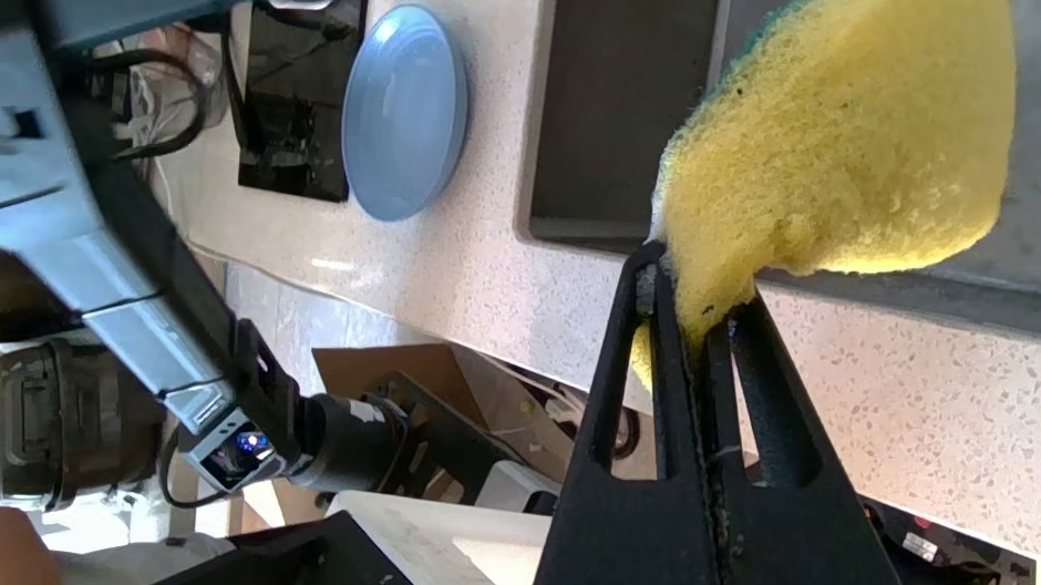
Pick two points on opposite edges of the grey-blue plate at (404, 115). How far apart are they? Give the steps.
Real size ~ 19.6 cm
Endpoints: (395, 220), (414, 5)
Apparent size = sqrt((414 - 395)**2 + (220 - 5)**2) = 216 px
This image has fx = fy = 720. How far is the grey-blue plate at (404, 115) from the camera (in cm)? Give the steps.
Distance from the camera = focal length * real size / apparent size = 720 * 19.6 / 216 = 65.3 cm
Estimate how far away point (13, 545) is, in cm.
98.4
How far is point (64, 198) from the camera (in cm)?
37.1
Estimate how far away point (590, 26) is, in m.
0.62
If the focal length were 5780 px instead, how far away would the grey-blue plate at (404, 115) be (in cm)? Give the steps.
Distance from the camera = focal length * real size / apparent size = 5780 * 19.6 / 216 = 524.5 cm
